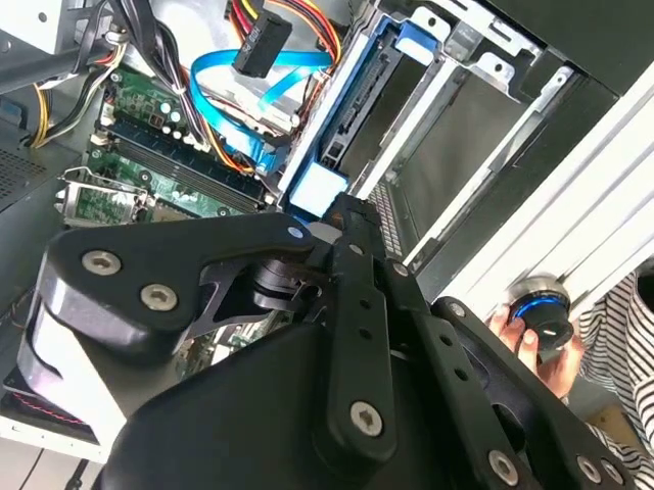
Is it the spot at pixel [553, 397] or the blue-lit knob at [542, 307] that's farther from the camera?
The blue-lit knob at [542, 307]
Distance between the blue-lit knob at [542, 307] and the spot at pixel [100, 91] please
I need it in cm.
Around 45.8cm
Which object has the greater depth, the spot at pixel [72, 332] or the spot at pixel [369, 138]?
The spot at pixel [369, 138]
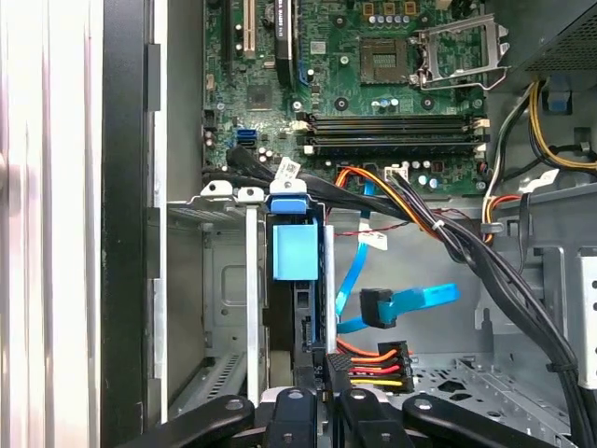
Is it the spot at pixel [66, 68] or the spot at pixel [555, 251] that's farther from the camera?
The spot at pixel [66, 68]
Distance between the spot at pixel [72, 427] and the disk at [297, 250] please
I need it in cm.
Around 30.8cm
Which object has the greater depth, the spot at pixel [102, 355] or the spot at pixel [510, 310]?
The spot at pixel [510, 310]
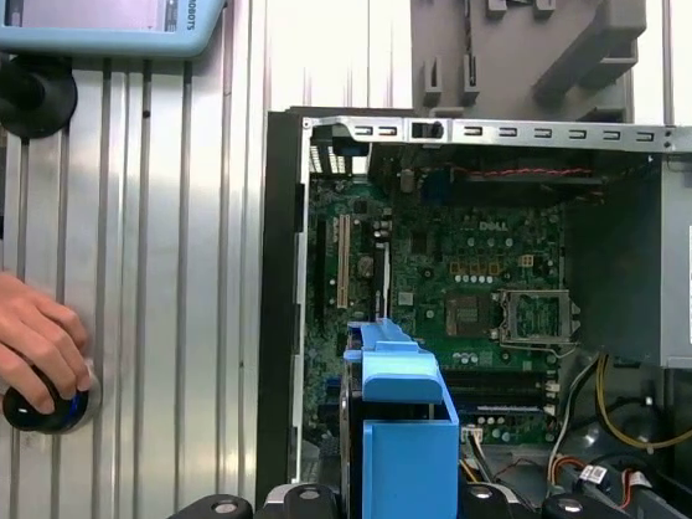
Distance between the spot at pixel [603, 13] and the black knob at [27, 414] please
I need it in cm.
Around 55.5cm
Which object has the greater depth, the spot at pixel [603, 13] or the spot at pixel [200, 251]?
The spot at pixel [200, 251]
